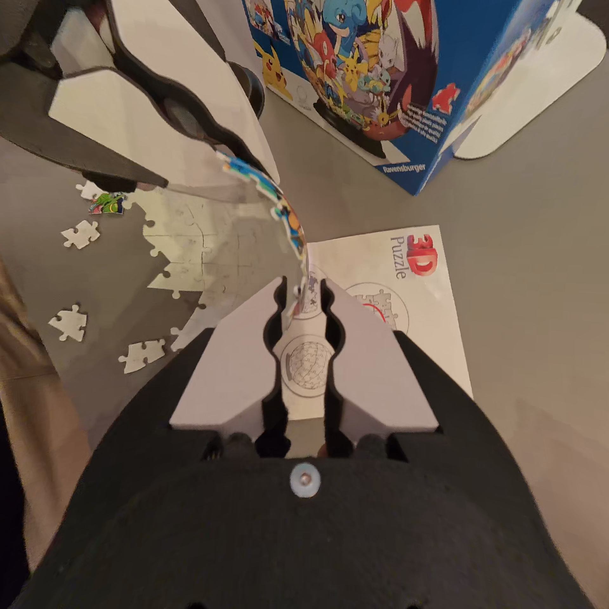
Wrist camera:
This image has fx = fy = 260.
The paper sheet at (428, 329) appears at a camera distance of 20.9cm.
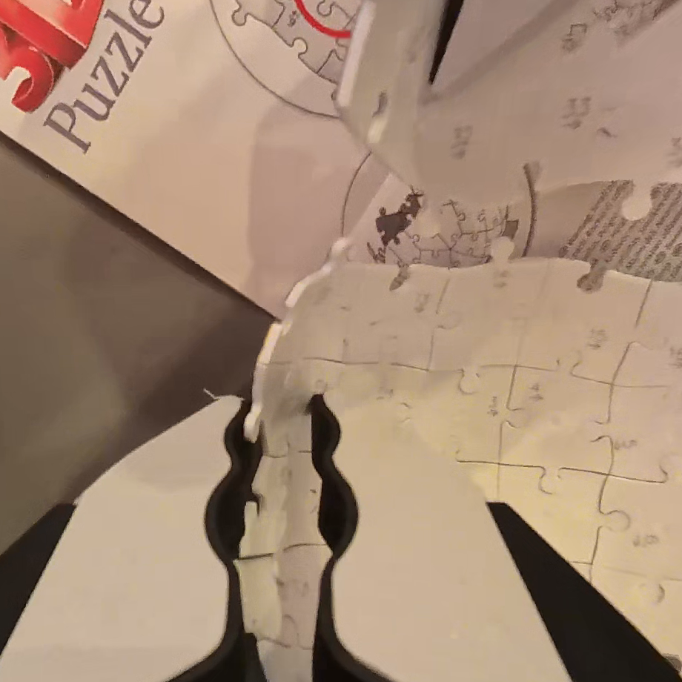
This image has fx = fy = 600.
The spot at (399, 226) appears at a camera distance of 16.7cm.
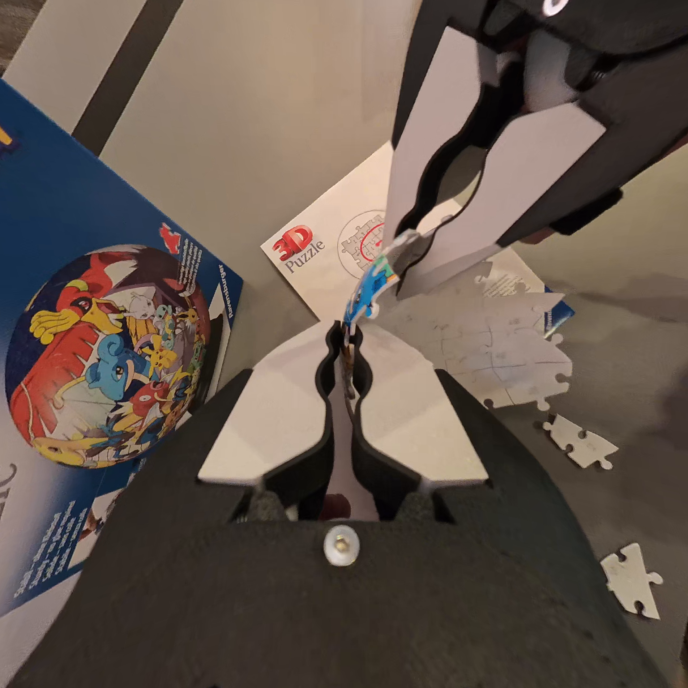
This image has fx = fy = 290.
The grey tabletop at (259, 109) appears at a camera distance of 28.5cm.
